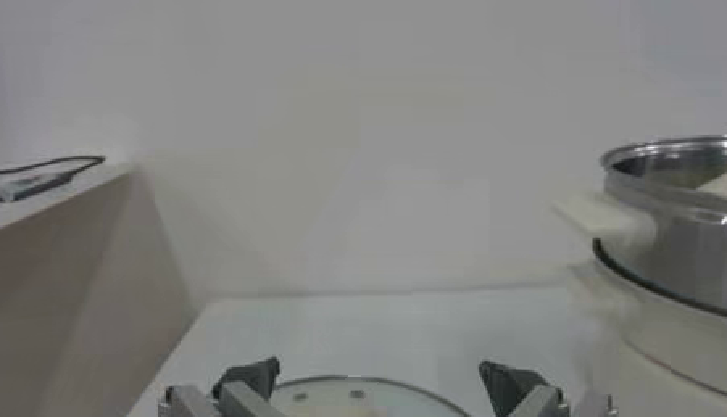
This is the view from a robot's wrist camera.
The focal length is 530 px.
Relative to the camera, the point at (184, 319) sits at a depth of 76 centimeters.
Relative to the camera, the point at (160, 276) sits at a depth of 75 centimeters.
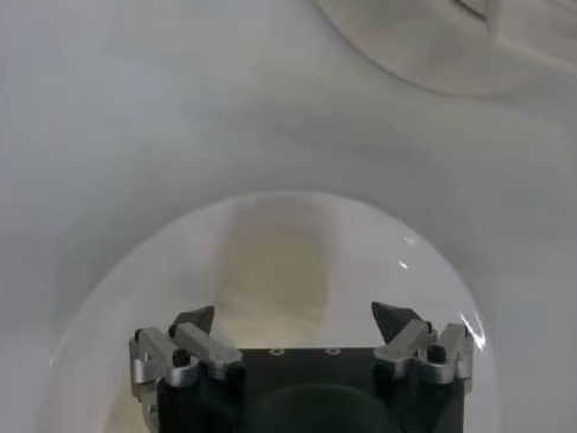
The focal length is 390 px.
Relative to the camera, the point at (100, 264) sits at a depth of 24 centimeters.
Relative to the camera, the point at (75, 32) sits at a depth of 24 centimeters.
